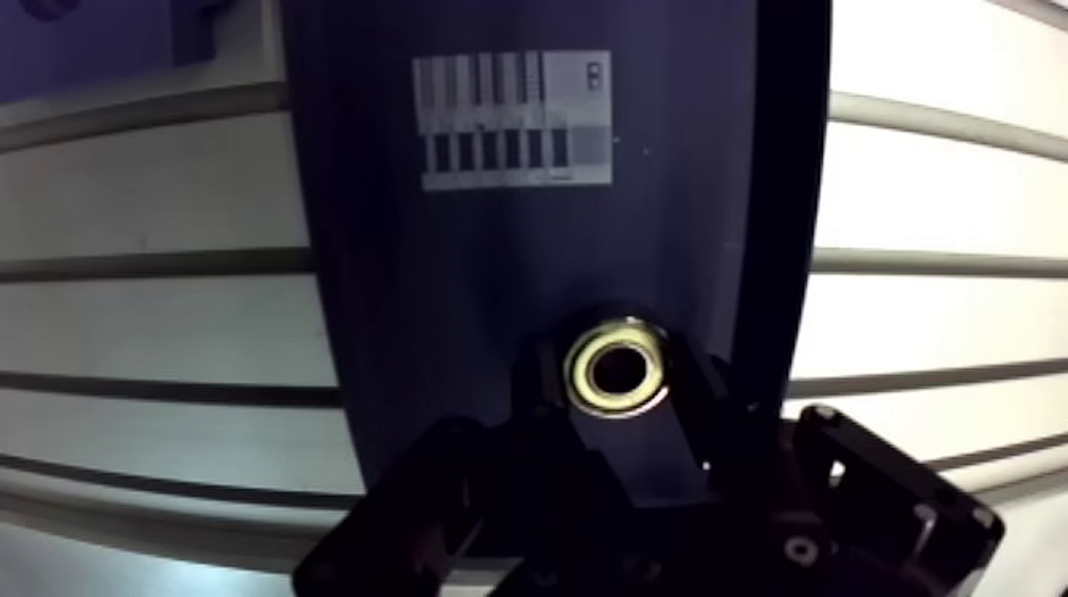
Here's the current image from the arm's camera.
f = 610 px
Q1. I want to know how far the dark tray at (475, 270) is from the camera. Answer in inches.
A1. Around 6.7 in.

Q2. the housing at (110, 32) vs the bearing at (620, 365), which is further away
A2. The bearing is further away.

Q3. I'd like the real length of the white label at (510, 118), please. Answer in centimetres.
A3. 5.0 cm end to end.

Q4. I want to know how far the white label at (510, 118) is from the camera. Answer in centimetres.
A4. Estimated at 15.1 cm.

